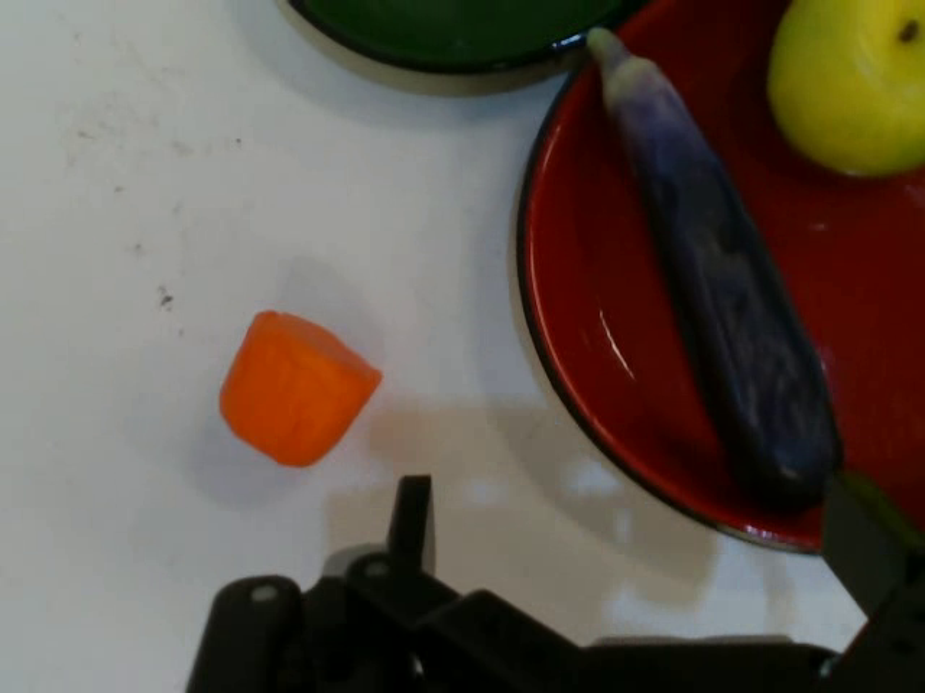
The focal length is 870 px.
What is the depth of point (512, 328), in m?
0.395
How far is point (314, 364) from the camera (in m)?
0.349
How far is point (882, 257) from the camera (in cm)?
37.1
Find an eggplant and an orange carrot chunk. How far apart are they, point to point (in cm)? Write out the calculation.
Eggplant: pixel (717, 282), depth ≈ 34.1 cm
Orange carrot chunk: pixel (295, 389), depth ≈ 35.1 cm
Offset across the image ≈ 17.1 cm
Depth offset = 35.1 − 34.1 = 1.0 cm
Total distance = √(offset across the image² + depth offset²) = √(17.1² + 1.0²) = 17.1 cm
